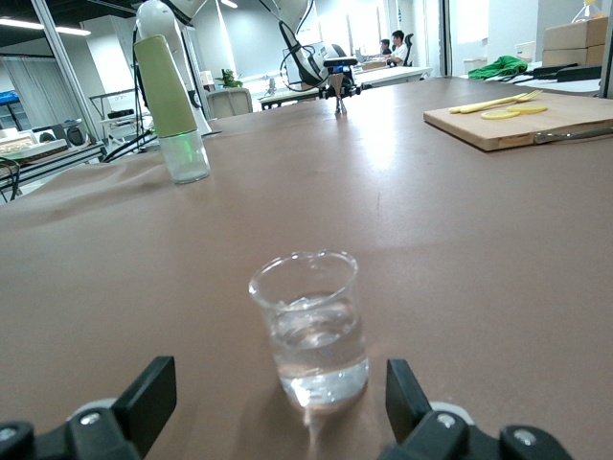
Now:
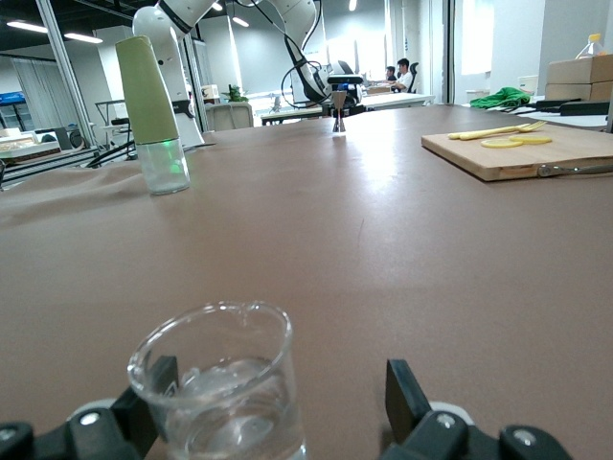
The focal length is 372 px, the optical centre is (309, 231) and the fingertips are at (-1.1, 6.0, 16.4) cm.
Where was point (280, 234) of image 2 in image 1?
[305, 210]
